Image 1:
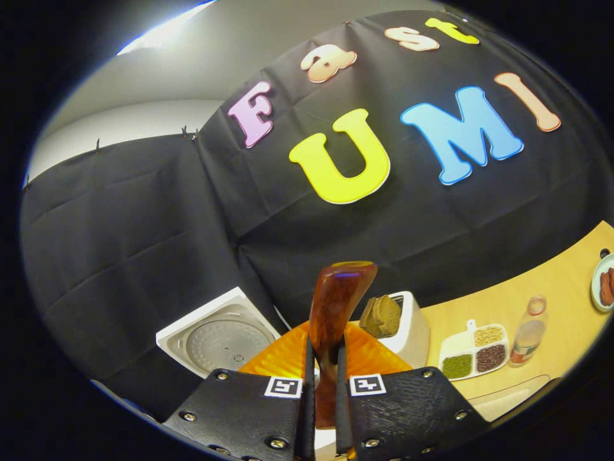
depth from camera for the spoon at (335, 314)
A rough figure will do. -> Around 9 cm
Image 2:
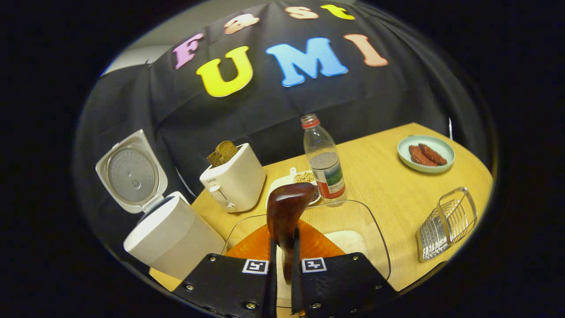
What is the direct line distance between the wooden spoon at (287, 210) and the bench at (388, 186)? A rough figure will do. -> Around 34 cm
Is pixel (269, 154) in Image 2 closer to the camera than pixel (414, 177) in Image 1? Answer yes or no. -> No
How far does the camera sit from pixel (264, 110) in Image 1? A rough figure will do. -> Around 76 cm
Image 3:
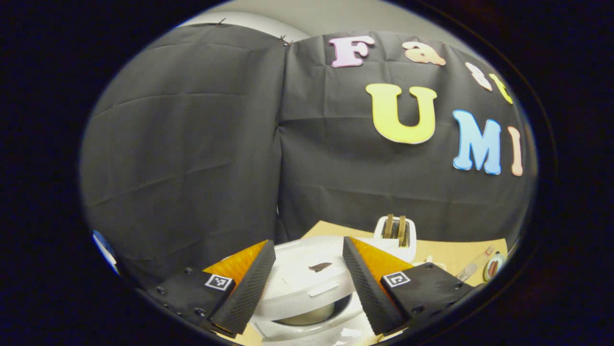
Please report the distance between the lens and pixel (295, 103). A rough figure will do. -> Around 85 cm
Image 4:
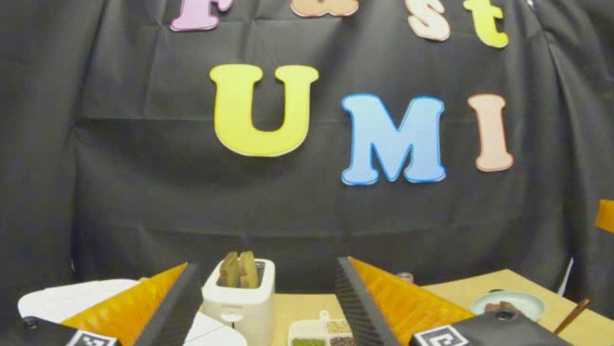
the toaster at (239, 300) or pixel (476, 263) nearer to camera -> The toaster at (239, 300)
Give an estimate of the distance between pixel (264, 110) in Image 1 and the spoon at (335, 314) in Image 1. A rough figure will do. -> Around 96 cm
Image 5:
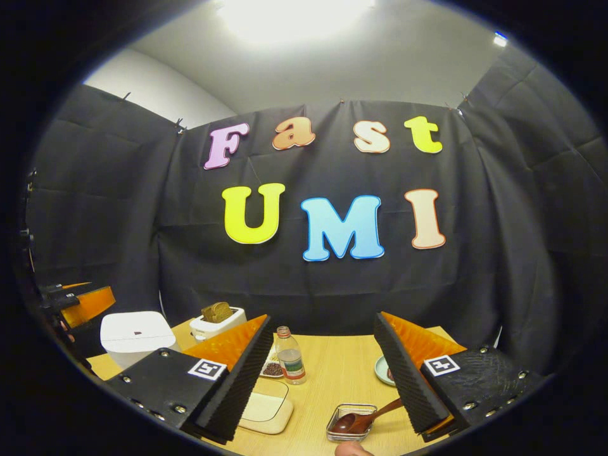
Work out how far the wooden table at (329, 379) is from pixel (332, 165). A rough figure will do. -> Around 98 cm
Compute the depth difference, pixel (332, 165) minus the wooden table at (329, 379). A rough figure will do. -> Around 53 cm
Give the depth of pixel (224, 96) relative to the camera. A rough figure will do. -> Around 218 cm
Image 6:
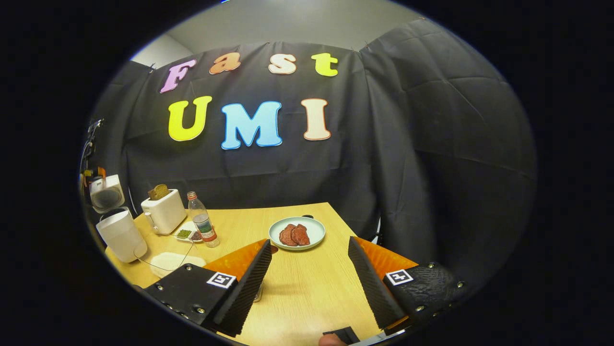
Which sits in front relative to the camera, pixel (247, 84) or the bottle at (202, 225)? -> The bottle at (202, 225)
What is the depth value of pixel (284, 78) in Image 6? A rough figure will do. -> Around 81 cm
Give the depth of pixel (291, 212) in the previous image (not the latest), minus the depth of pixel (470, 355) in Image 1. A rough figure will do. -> 69 cm
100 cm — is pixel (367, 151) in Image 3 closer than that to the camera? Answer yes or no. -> Yes
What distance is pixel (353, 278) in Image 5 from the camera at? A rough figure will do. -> Around 84 cm
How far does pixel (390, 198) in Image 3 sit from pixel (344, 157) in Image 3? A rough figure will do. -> Around 33 cm
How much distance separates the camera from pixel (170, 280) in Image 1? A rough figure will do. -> Around 91 cm
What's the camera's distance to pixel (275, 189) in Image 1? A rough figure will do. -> Around 83 cm
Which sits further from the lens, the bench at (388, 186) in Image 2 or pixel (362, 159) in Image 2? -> Pixel (362, 159) in Image 2
